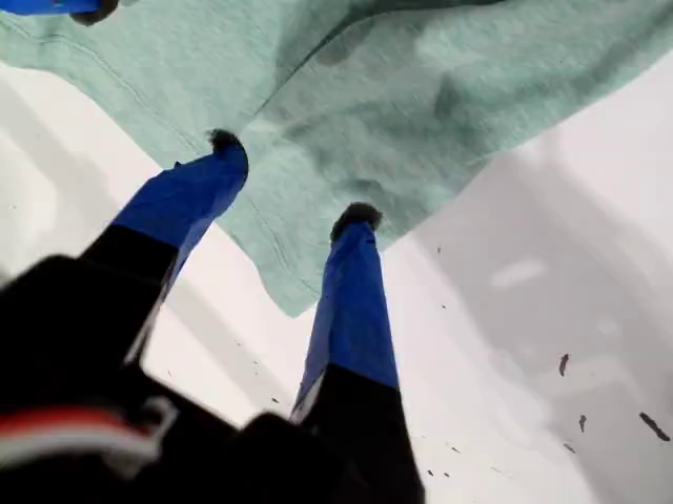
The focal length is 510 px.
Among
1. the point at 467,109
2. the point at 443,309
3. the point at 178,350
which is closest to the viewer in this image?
the point at 467,109

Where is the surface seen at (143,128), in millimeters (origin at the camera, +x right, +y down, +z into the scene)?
(-85, -56, 232)

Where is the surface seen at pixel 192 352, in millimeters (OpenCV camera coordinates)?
(-82, 59, 305)

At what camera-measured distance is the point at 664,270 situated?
0.17 m

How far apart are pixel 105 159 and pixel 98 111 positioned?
0.080 feet

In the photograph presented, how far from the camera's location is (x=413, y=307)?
217 mm

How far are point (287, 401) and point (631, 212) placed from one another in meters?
0.20

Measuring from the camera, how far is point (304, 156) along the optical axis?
19.6cm

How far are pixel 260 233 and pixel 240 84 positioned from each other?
0.07 meters

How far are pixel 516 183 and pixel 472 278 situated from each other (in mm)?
43

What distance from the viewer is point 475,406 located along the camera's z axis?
230mm

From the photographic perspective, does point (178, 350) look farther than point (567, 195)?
Yes

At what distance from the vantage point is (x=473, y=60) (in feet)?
0.50

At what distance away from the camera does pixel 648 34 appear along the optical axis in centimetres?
13.0

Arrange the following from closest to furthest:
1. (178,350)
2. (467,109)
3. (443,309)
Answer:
(467,109), (443,309), (178,350)

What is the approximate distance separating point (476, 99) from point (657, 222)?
2.62 inches

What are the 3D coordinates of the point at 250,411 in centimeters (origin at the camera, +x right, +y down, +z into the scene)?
(-4.9, 9.5, 31.0)

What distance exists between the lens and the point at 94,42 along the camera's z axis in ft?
0.72

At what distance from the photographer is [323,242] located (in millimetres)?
216

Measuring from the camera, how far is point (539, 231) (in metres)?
0.18

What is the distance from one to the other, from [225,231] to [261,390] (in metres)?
0.10

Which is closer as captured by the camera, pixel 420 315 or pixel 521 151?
pixel 521 151
